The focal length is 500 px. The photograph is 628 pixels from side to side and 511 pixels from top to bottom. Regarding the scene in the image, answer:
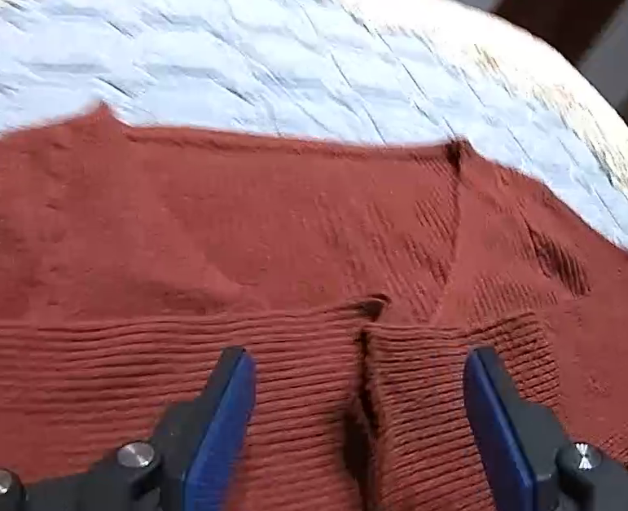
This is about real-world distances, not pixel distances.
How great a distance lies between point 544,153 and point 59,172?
322mm

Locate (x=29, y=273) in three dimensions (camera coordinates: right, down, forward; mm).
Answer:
(-92, 7, 143)

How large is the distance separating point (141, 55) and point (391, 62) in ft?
0.593

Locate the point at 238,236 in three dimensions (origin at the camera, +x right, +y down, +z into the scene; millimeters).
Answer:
(-29, -7, 189)

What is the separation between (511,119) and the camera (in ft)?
1.173

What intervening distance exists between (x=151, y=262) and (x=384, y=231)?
0.340ft

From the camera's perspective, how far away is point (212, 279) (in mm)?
171

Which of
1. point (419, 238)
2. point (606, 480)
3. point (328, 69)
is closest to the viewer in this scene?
point (606, 480)

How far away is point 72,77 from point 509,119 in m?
0.306

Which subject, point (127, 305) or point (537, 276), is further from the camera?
point (537, 276)

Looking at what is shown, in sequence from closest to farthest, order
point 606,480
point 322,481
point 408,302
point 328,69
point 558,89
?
point 606,480, point 322,481, point 408,302, point 328,69, point 558,89

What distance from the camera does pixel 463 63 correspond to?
0.387m

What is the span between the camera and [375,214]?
0.225 metres

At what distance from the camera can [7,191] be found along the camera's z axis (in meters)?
0.153

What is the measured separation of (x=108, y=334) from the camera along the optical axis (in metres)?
0.141

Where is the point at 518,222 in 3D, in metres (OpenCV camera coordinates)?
(0.109, -0.017, 0.252)

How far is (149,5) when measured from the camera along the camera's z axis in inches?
10.92

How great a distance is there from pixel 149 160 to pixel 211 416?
0.429 feet

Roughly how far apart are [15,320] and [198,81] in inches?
6.42

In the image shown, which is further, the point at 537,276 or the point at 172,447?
the point at 537,276

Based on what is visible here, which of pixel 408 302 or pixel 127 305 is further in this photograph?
pixel 408 302

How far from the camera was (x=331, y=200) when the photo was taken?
8.69 inches

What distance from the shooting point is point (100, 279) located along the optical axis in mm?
153
